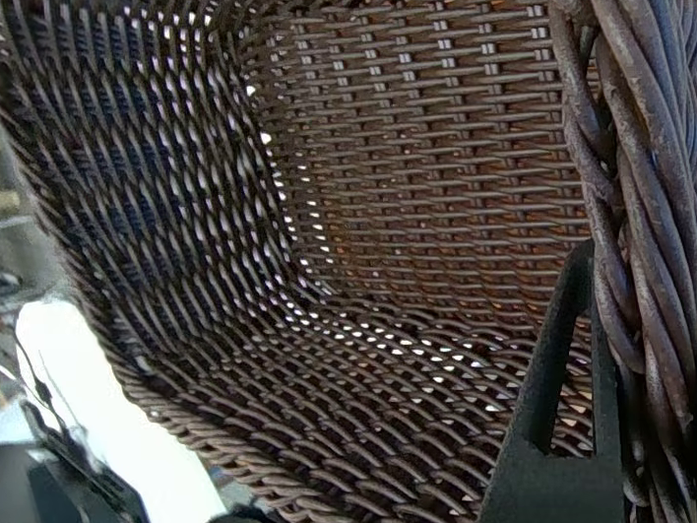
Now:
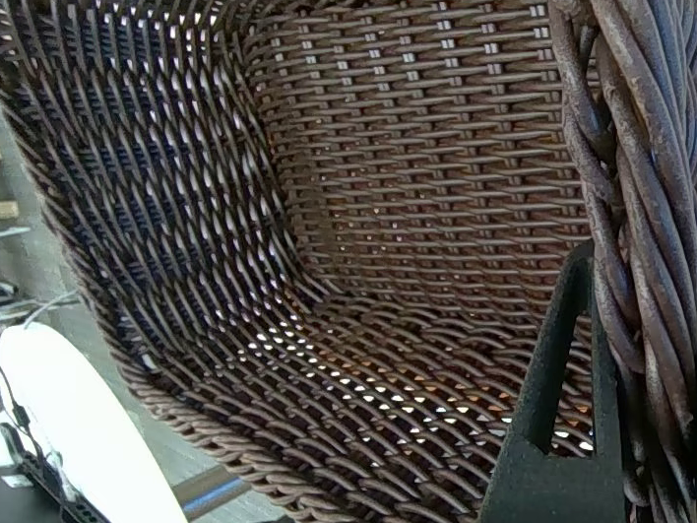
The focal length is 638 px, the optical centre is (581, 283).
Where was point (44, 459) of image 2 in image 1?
[69, 433]
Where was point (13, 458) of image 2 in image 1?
[35, 435]
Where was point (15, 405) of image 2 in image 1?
[36, 381]
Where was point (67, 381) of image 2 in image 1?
[89, 355]
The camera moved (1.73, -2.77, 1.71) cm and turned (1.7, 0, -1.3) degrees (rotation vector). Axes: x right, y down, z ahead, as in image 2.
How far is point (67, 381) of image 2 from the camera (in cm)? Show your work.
In image 1: (89, 355)
Lens distortion: small
Corrected for the turn = (89, 355) rotated by (-1.7, 0, 1.3) degrees = (86, 363)
Shift in x = 86 - 67 = 19 px
Pixels from centre = 86 - 581 = -495 px
Depth = (focal length · move right - pixels from centre · move ahead) / shift = (638 · 1.73 - (-495) · 1.71) / 19 = (1103.74 - (-846.45)) / 19 = 1950.19 / 19 = 102.6 cm
